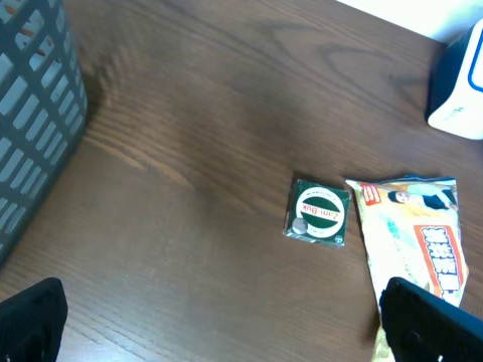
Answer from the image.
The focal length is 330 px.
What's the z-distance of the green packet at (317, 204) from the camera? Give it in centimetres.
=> 35.9 cm
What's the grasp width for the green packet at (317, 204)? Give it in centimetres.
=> 6.5 cm
